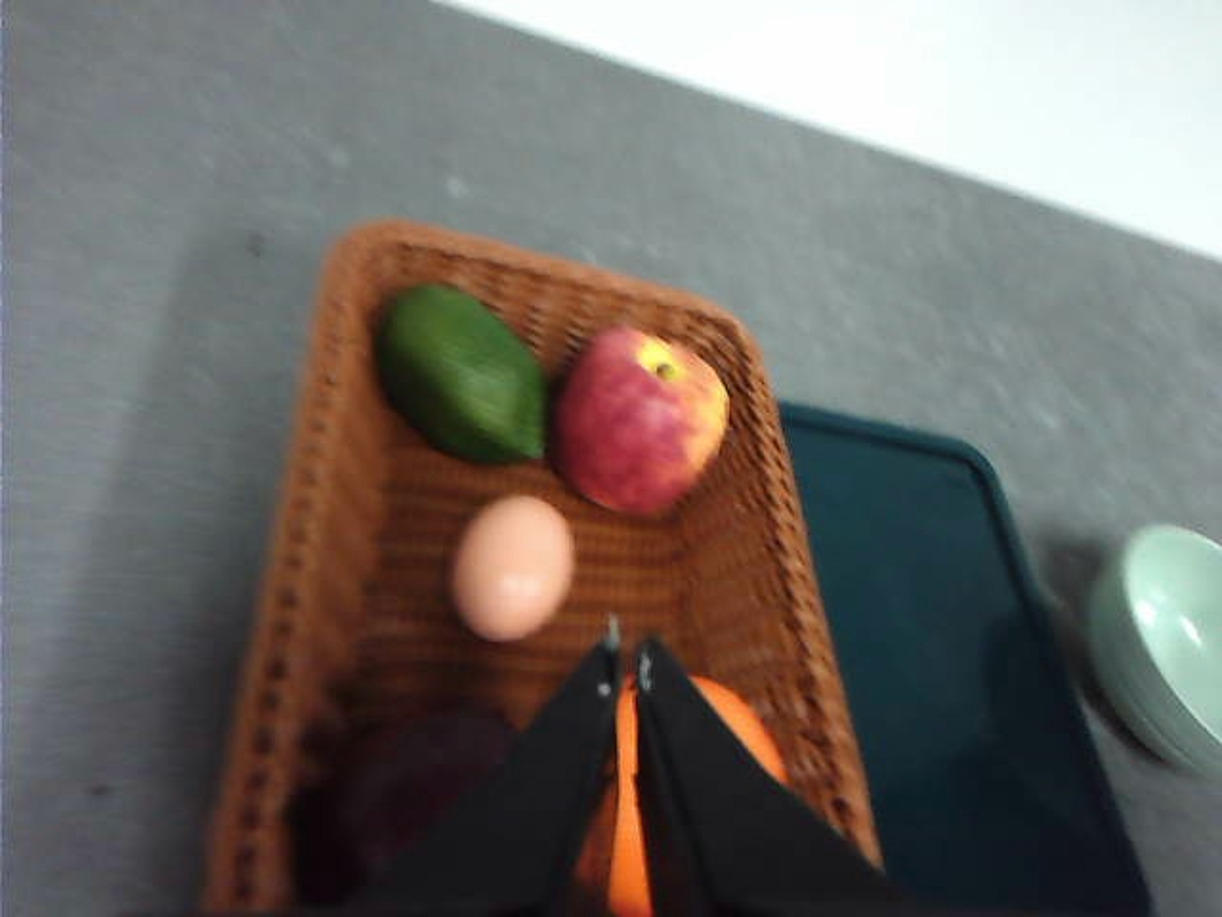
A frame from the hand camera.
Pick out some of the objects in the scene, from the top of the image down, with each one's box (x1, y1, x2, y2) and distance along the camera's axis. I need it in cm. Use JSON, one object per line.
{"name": "brown woven basket", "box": [204, 220, 878, 909], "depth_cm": 30.4}
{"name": "green avocado", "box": [374, 285, 546, 464], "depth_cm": 33.6}
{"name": "dark teal tray", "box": [783, 407, 1149, 915], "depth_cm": 39.4}
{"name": "brown egg", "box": [451, 495, 575, 642], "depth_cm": 30.9}
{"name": "light green bowl", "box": [1088, 525, 1222, 778], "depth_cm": 49.2}

